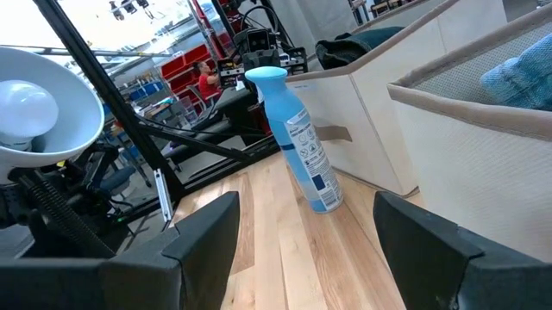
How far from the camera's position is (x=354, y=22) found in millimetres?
2268

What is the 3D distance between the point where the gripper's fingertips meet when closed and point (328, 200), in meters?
0.339

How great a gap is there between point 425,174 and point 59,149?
1.231 feet

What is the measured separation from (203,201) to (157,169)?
17.7cm

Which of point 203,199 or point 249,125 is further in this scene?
point 249,125

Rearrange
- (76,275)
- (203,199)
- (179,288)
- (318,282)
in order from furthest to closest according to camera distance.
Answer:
(203,199)
(318,282)
(179,288)
(76,275)

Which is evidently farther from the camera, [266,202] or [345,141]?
[266,202]

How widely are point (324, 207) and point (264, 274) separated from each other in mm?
137

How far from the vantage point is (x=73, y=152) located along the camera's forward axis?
27.7 cm

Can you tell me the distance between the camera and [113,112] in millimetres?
707

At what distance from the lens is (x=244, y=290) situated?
0.379m

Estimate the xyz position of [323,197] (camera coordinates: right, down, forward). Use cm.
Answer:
(6.9, 6.5, 43.6)

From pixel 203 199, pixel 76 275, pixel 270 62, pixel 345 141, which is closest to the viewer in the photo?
pixel 76 275

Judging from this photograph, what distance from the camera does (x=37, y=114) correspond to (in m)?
0.290

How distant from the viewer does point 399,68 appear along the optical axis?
359 millimetres

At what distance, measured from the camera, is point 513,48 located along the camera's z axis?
7.18 inches

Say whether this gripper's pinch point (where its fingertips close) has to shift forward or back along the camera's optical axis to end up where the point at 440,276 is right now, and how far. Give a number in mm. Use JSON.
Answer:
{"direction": "back", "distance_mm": 42}

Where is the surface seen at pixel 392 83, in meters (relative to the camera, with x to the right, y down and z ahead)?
(0.074, -0.048, 0.184)

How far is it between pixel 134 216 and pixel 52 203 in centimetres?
52.2

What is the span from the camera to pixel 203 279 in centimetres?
7.0

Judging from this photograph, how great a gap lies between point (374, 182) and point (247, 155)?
430 millimetres

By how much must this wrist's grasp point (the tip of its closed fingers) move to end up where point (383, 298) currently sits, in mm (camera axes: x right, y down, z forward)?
(96, 128, 175)

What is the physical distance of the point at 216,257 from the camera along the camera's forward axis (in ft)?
0.262

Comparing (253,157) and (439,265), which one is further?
(253,157)

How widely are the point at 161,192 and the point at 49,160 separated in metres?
0.495

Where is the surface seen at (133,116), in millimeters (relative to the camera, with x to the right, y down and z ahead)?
(-383, -104, 721)

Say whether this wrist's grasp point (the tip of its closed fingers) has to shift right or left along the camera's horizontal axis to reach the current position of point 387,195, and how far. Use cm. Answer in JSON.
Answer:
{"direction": "right", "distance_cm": 2.7}
